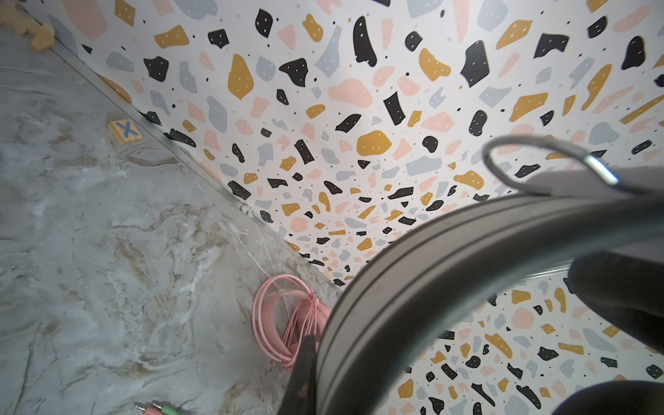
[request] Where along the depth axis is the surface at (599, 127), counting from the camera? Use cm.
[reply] 41.8 cm.
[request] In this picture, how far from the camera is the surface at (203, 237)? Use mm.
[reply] 442 mm.
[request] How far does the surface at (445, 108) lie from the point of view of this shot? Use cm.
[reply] 39.9 cm.
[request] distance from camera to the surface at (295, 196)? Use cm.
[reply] 56.7 cm.
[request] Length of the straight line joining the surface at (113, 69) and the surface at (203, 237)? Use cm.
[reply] 28.4 cm.
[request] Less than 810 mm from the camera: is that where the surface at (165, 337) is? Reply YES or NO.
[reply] YES.
